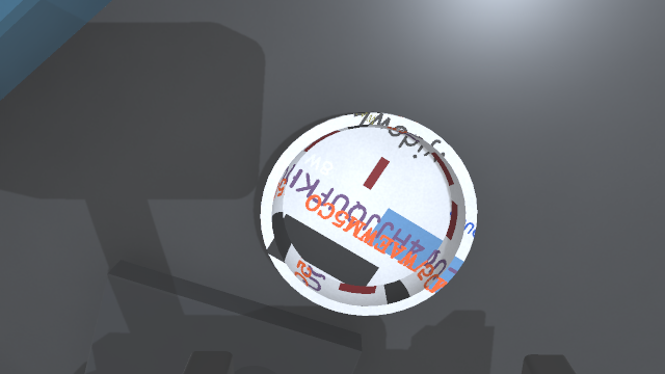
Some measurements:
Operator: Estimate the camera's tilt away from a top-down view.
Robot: 17 degrees
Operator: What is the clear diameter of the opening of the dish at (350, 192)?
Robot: 55mm
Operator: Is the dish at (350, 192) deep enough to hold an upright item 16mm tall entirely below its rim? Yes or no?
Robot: no
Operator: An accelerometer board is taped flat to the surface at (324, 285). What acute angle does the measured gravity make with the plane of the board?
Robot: 18 degrees
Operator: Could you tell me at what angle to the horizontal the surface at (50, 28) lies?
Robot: 90 degrees
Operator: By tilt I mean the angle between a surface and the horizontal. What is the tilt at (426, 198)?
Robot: 0 degrees
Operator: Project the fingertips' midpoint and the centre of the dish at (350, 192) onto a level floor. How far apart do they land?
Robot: 34mm
